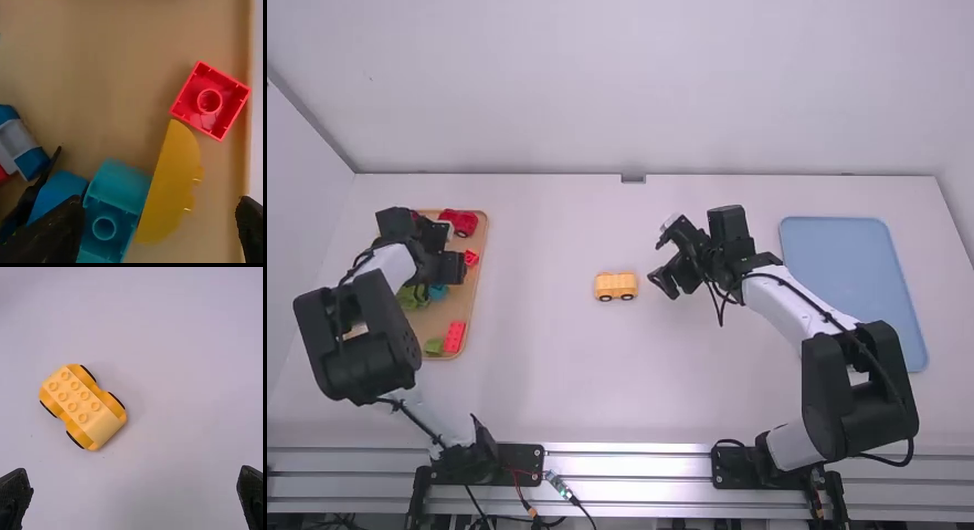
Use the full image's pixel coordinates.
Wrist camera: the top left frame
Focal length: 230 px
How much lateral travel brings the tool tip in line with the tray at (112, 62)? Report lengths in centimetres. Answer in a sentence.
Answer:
Measured left/right from the fingertips, the tray at (112, 62) sits 2.9 cm to the left.
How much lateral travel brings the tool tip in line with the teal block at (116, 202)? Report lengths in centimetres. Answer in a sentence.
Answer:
Measured left/right from the fingertips, the teal block at (116, 202) sits 2.3 cm to the left.
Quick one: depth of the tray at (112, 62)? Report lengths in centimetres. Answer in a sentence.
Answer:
The tray at (112, 62) lies at roughly 14.0 cm from the camera.
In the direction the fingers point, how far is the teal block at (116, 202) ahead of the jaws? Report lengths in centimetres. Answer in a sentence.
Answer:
Looking down the gripper's axis, the fingertips are behind the teal block at (116, 202) by 2.0 cm.
